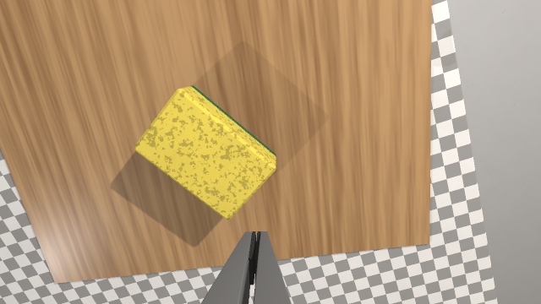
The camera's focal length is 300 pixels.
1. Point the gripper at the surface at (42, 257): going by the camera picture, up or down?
Down
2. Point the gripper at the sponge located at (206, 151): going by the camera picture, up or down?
Up
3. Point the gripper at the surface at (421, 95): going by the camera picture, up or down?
Up
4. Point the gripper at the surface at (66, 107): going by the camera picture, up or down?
Up
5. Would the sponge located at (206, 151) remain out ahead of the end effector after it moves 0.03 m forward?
Yes
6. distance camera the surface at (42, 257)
0.283 m
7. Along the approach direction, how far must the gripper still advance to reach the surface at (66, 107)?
0.099 m
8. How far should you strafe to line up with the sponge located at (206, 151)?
Left 0.039 m
